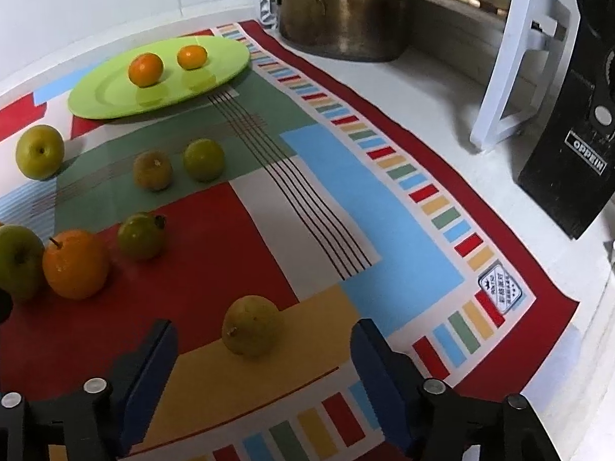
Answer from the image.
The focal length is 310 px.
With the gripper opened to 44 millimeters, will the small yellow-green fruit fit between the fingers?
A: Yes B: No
A
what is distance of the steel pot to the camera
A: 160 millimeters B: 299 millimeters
B
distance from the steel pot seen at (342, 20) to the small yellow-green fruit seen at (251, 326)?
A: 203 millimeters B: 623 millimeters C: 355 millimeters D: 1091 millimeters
C
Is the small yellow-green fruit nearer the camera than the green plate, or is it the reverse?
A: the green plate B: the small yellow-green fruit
B
